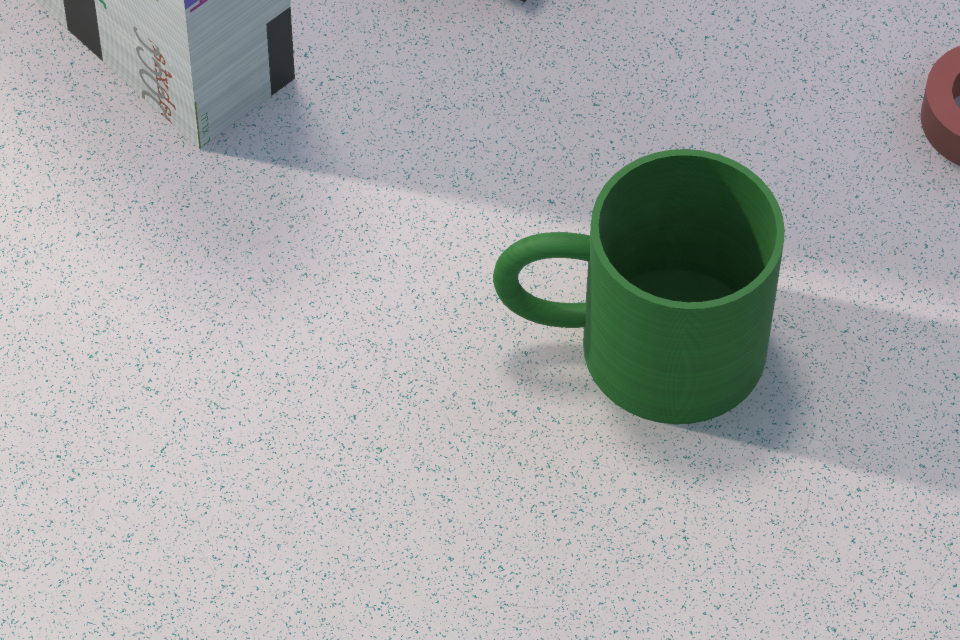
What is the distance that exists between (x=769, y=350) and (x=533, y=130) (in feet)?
0.470

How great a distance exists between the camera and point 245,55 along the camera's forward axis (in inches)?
54.15

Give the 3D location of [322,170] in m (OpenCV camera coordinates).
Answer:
(-0.065, -0.062, 1.393)

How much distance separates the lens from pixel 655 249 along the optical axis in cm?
134.9

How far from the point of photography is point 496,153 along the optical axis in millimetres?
1398

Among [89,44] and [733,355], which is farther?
[89,44]

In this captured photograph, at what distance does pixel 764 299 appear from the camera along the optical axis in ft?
4.197

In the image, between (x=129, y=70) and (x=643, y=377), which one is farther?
(x=129, y=70)

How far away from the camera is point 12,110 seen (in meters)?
1.408

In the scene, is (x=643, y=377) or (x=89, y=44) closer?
(x=643, y=377)

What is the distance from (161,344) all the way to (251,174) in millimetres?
90

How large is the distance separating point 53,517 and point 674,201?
0.892 feet

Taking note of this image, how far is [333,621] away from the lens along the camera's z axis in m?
1.279

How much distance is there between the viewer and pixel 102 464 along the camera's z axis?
131.5 centimetres

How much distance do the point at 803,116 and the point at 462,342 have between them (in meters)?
0.182

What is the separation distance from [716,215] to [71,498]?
27.6cm

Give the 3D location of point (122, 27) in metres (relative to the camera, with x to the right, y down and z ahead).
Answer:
(-0.147, -0.120, 1.381)

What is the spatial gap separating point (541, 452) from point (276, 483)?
105 mm

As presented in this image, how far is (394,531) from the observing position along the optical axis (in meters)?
1.300

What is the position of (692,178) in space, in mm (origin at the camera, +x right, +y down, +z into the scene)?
(83, -55, 1308)

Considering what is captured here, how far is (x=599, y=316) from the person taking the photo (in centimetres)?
129.8
